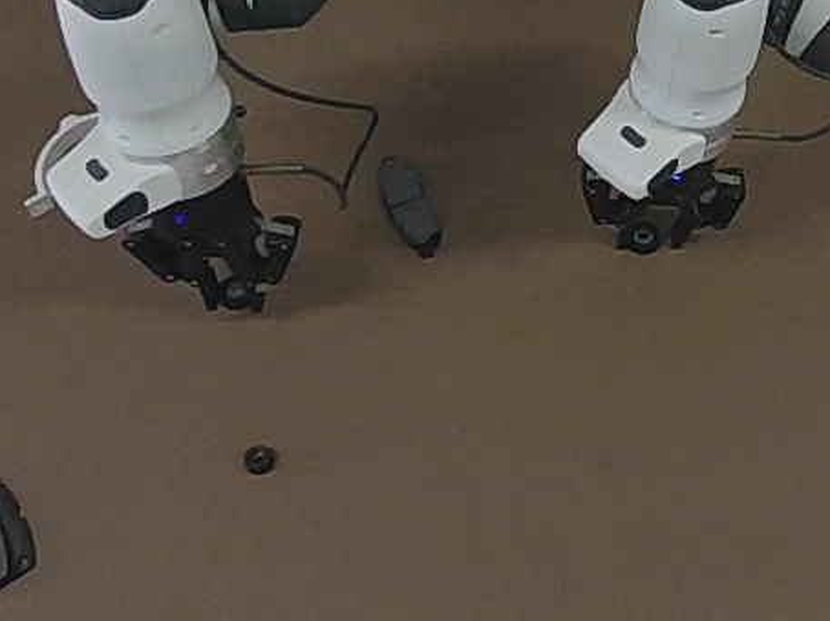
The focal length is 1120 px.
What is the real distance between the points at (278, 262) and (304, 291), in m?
0.109
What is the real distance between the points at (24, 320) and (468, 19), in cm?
50.7
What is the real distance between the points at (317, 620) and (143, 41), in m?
0.441
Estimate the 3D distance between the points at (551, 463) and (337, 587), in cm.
18.5
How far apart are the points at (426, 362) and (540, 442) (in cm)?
12.0
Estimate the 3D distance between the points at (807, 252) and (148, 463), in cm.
58.4
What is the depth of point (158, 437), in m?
0.902
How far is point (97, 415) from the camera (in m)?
0.913
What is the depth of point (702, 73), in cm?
76.9
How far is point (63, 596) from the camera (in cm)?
83.0
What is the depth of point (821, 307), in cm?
98.7
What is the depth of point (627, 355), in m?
0.953
